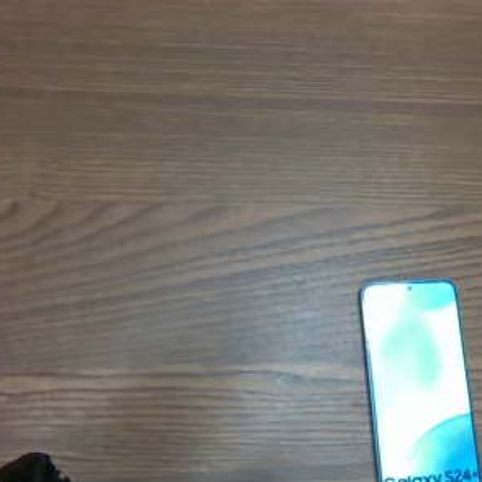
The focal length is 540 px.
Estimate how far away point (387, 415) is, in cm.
38.2
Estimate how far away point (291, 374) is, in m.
0.384
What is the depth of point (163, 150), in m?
0.402
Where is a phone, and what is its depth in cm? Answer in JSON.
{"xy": [427, 453], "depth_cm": 38.1}
